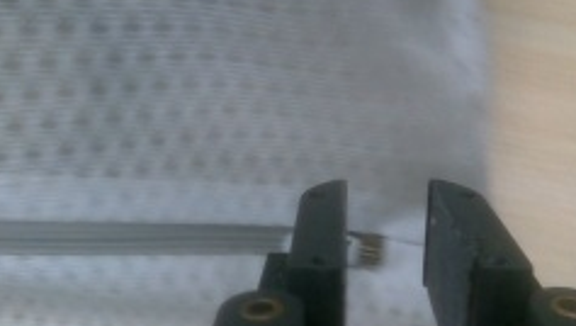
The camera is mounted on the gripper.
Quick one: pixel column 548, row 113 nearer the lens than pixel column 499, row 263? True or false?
False.
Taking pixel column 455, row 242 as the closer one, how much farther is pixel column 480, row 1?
0.091 m.
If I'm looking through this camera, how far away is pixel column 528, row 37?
0.170 m.
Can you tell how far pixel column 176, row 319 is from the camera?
0.166 m.
